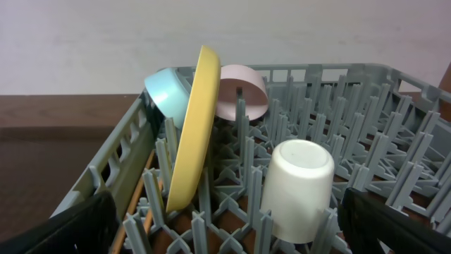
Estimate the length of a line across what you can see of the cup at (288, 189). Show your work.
True size ≈ 6.3 cm
Opposite edges: (263, 185), (330, 197)
Size in the image = √((330 - 263)² + (197 - 185)²) = 68 px
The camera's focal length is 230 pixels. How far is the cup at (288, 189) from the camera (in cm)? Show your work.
Distance = focal length × true size / size in the image = 230 × 6.3 / 68 = 21.3 cm
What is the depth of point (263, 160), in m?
0.355
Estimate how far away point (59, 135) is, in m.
0.445
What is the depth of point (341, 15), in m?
0.520
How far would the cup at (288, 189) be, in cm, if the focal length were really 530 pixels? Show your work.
Distance = focal length × true size / size in the image = 530 × 6.3 / 68 = 49.1 cm
